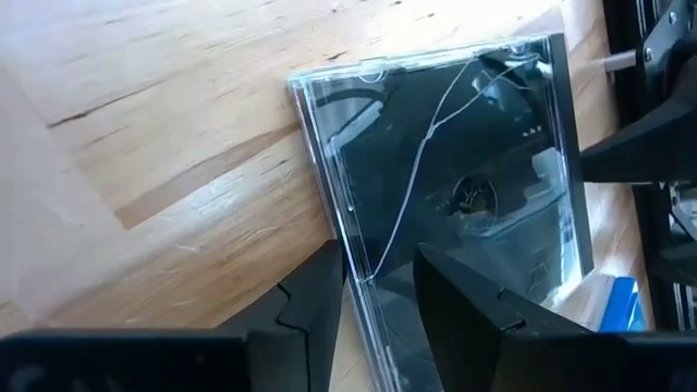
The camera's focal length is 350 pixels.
Give me the depth of the spot at (363, 32).
[A] 23.3 centimetres [B] 10.5 centimetres [C] 34.8 centimetres [D] 15.7 centimetres
-> [B]
Depth of the spot at (339, 95) from the viewer?
[A] 10.0 centimetres [B] 5.7 centimetres
-> [A]
Camera-to-spot at (498, 199) range?
[A] 26.4 centimetres [B] 14.2 centimetres [C] 48.8 centimetres
-> [B]
Could you work out the distance between the spot at (339, 95) and the spot at (498, 199)?
[A] 12.3 centimetres [B] 8.1 centimetres
-> [B]
I want to know how far the spot at (363, 32) is from the spot at (56, 256).
[A] 2.6 centimetres [B] 5.0 centimetres [C] 9.4 centimetres [D] 17.7 centimetres
-> [C]
I'm trying to tell which is farther from the camera, the spot at (56, 256) or the spot at (513, 66).
[A] the spot at (513, 66) [B] the spot at (56, 256)
-> [A]
I'd like the distance from the camera to the spot at (251, 258).
[A] 6.1 centimetres [B] 4.1 centimetres [C] 2.8 centimetres [D] 9.0 centimetres
-> [D]
